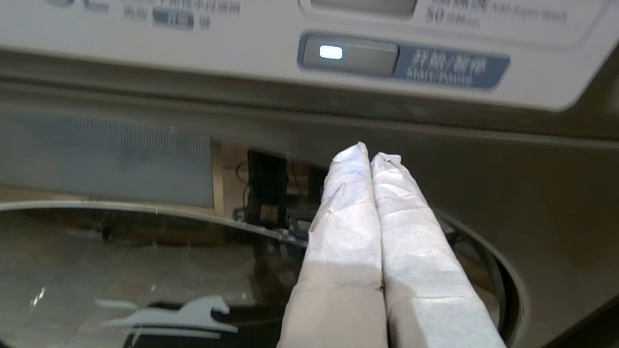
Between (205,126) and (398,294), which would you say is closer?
(398,294)

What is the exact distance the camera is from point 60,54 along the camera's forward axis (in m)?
0.125

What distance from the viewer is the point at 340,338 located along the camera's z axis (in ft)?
0.248

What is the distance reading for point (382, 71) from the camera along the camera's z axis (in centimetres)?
13.0

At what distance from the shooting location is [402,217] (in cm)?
10.4

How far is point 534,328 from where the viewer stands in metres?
0.309

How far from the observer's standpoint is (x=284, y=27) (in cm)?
11.8

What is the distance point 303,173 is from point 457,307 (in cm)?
10.2

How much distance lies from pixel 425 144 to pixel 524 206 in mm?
71

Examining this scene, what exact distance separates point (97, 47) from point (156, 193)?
90 mm

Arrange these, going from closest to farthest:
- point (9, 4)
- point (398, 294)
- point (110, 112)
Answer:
point (398, 294) < point (9, 4) < point (110, 112)

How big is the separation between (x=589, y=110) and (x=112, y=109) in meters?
0.160

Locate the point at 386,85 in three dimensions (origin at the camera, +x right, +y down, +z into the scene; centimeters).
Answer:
(2.4, -2.7, 13.5)

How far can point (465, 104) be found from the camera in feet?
0.467

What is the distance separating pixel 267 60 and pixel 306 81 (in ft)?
0.045

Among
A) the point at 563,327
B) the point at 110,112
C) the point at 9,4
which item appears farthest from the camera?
the point at 563,327

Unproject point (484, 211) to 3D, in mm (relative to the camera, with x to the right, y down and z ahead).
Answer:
(80, 17, 199)

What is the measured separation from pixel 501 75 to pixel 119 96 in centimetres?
11.6

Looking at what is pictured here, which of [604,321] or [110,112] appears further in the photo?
[604,321]

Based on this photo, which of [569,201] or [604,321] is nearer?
[569,201]

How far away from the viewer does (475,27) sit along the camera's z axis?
120mm

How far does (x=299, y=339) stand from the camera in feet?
0.250

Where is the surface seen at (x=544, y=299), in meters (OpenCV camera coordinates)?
(0.152, 0.081, 0.277)
